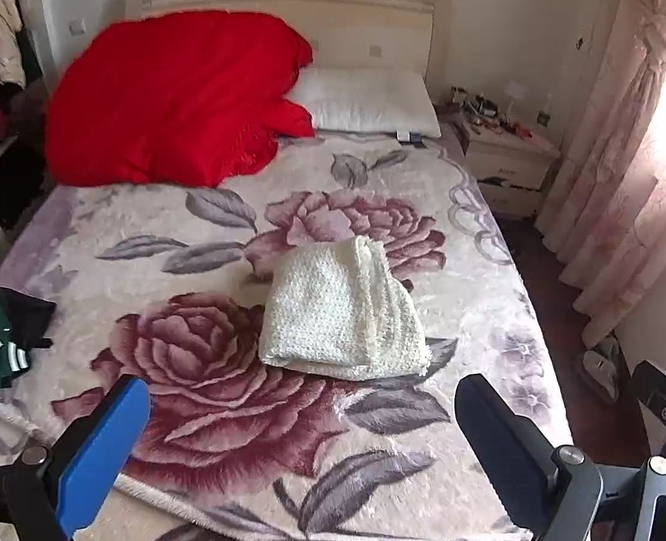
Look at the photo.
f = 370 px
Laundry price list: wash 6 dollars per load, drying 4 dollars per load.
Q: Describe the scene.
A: A bedroom is seen from above the foot of a bed, which is covered by a blanket with large flowers. A bulky red quilt and a white pillow are near the headboard, and a folded cream knitted cloth lies in the middle. A cluttered nightstand and pink curtains are on the right.
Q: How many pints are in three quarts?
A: There are six pints in three quarts.
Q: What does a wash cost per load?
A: A wash costs 6 dollars per load.
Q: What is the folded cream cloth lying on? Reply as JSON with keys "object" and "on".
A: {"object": "folded cream cloth", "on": "floral blanket"}
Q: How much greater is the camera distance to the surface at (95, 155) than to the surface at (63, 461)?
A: Around 81.6 cm.
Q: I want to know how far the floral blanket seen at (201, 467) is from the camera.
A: Around 47.4 cm.
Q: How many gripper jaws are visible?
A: There are two gripper jaws visible.
